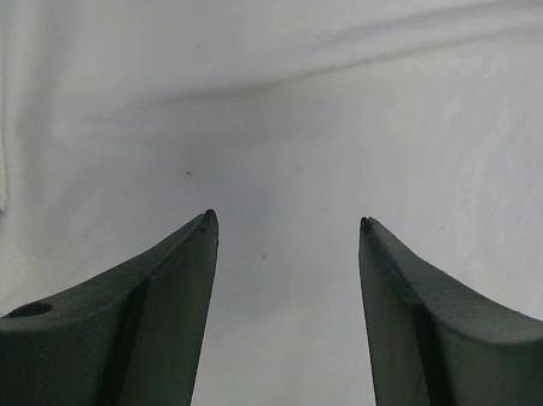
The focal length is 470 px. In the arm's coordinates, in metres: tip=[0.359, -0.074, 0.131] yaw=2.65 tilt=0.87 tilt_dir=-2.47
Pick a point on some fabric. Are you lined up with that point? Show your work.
Fabric: pixel (448, 59)
Where the gripper would land if lowered straight down: (203, 182)
Gap right in the picture ~ 0.162 m
Gap up in the picture ~ 0.074 m
Picture right, in the arm's axes = (cos(yaw), sin(yaw)) = (cos(2.65), sin(2.65)) = (-0.882, 0.472)
Picture up, in the arm's axes = (-sin(yaw), cos(yaw)) = (-0.472, -0.882)
Move = gap right * picture right + gap up * picture up = 0.162 * (-0.882, 0.472) + 0.074 * (-0.472, -0.882) = (-0.178, 0.011) m
New position = tip + move = (0.359, -0.074) + (-0.178, 0.011) = (0.181, -0.063) m
Distance to move = sqrt((-0.178)**2 + 0.011**2) = 0.178 m
Lined up (within 0.02 m)? 0.178 >= 0.02, so no
